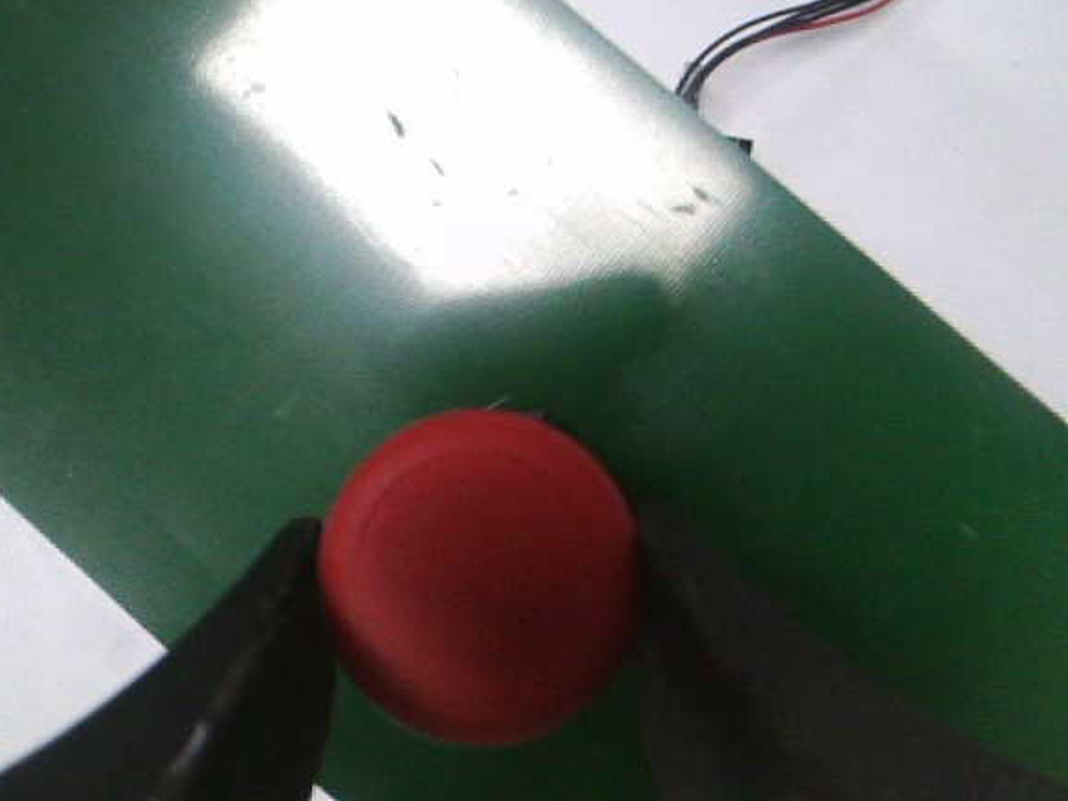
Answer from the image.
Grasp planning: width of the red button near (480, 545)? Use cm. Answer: About 3.4 centimeters
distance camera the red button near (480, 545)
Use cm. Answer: About 9.7 centimeters
